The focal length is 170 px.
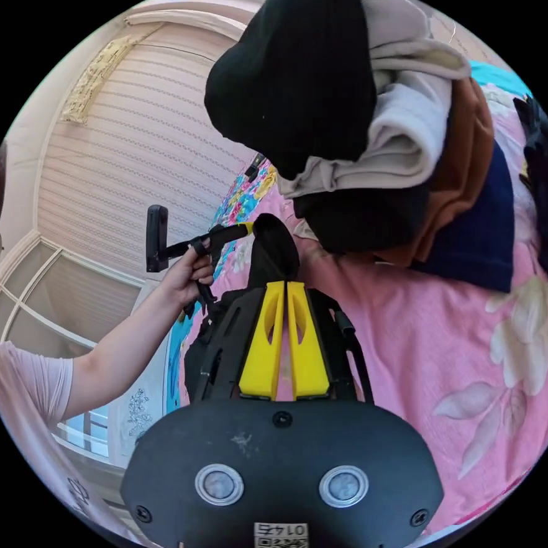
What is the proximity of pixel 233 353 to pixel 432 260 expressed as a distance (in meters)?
0.147

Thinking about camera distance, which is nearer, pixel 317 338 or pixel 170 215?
pixel 317 338

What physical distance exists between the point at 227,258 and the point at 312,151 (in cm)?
56.9

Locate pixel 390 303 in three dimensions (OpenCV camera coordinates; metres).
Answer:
(0.105, 0.026, 0.134)

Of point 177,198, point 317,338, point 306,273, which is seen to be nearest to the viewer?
point 317,338

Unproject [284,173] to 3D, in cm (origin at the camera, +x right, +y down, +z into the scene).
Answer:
(0.8, -8.4, 13.1)

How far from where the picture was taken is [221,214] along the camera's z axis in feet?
3.804

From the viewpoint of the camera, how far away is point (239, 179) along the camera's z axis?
3.694 feet

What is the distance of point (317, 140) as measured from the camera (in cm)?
7.5

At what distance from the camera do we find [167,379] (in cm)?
105.1

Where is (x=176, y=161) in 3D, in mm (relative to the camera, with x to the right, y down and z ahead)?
(-808, -925, 1139)

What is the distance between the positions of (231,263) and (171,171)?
4.192 feet

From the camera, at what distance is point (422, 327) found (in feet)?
0.336

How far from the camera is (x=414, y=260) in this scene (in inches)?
4.27

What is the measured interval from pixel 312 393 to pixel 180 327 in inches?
54.36

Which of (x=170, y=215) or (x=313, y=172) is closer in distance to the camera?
(x=313, y=172)

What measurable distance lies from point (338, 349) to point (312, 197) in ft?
0.455

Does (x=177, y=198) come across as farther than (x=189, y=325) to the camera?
Yes

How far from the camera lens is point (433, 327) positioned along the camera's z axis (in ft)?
0.311

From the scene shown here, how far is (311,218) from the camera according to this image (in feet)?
0.613

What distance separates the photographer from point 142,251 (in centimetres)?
153.0

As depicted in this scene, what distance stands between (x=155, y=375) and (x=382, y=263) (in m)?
1.550

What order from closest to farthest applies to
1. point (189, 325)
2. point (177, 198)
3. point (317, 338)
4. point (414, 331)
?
point (317, 338), point (414, 331), point (189, 325), point (177, 198)
